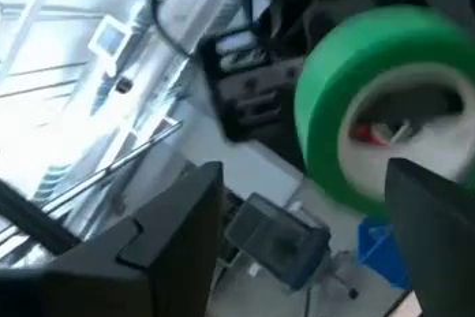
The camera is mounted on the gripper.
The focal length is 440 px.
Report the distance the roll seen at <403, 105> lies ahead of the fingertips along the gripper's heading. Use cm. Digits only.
2.9
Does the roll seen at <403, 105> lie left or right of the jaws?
right
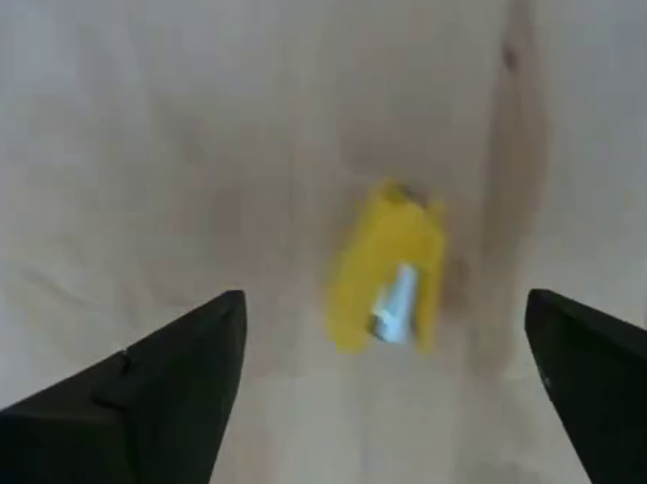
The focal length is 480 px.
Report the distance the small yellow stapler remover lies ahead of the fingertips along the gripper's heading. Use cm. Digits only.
0.7
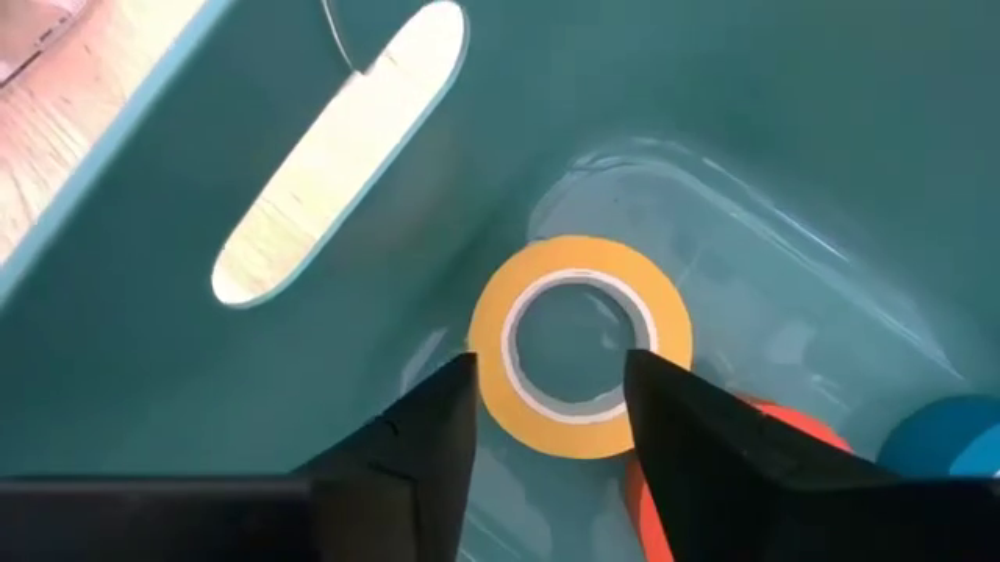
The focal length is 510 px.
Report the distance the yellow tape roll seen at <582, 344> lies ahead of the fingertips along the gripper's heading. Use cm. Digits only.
4.4
